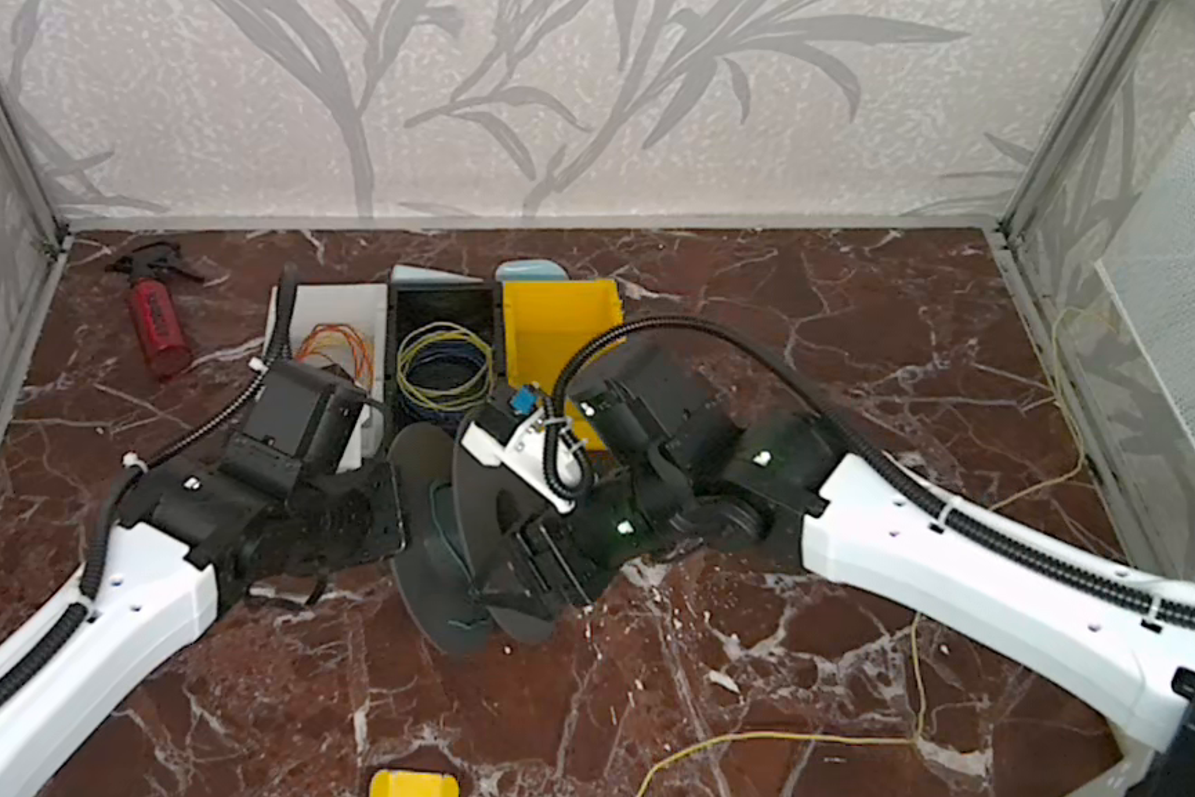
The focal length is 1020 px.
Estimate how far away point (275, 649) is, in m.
0.90
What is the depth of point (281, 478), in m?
0.61
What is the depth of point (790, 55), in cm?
111.1
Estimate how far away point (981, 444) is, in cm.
104.4
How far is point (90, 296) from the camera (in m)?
1.17
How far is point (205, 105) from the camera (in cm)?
114.8
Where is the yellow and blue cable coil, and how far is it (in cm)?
(446, 370), 108.6 cm
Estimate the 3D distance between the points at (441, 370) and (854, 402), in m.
0.44
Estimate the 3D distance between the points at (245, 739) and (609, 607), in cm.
33.6
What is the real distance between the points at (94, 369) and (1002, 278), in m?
1.04
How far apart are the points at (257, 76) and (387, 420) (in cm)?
42.0
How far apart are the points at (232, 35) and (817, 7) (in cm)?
61.5
